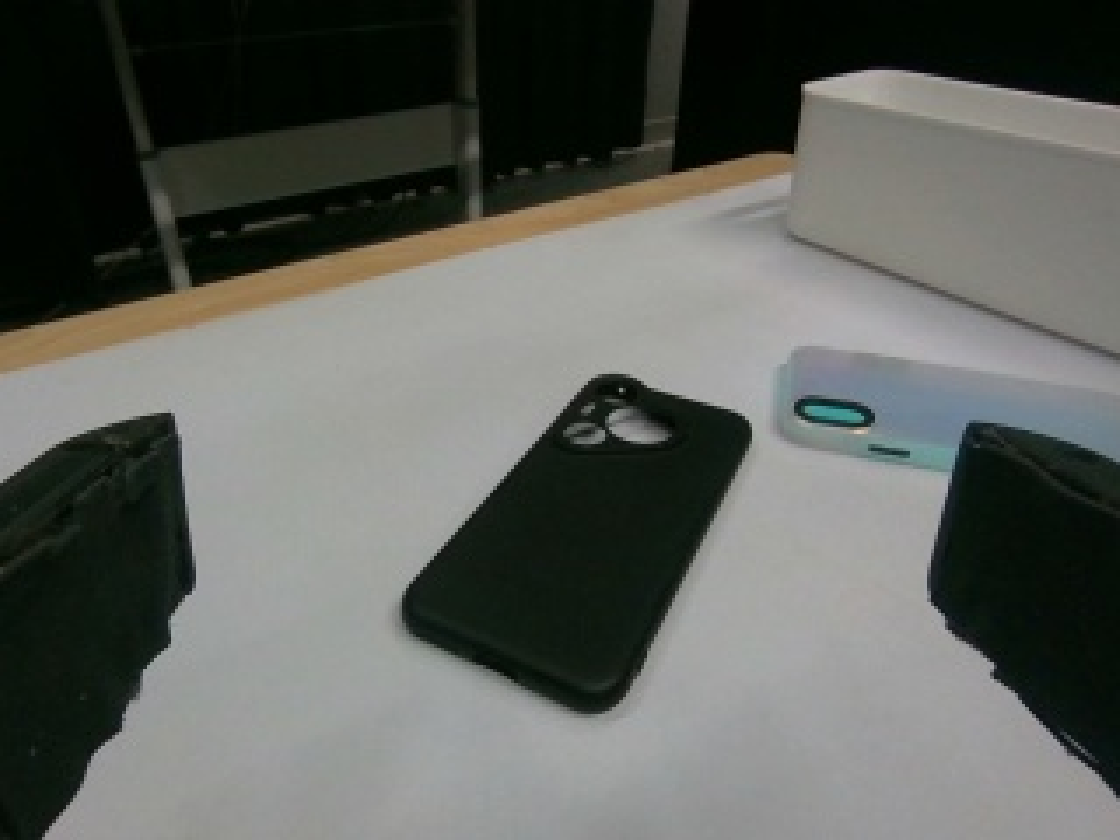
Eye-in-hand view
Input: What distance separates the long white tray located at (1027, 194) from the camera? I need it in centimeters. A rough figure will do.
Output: About 38 cm
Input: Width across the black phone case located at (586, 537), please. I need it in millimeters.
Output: About 73 mm
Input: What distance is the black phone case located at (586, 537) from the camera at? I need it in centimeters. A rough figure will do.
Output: About 26 cm
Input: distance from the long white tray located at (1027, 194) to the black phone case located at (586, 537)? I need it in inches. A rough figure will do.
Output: About 12 in
